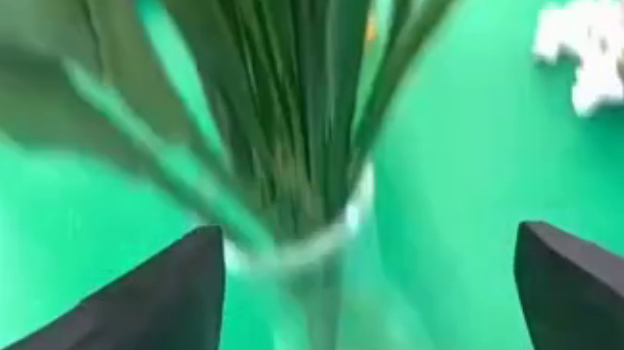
- 3D dist the spot at column 404, row 201 to the spot at column 611, row 232 (cm): 9.8
- distance from the spot at column 104, row 261 to the spot at column 251, row 320 (cm): 10.3
- the spot at column 611, row 232 range from camera (cm): 28.6
- the spot at column 251, row 320 depth from viewpoint (cm): 29.9
- true distance the spot at column 322, row 230 to the spot at column 538, row 81 (cm): 25.5
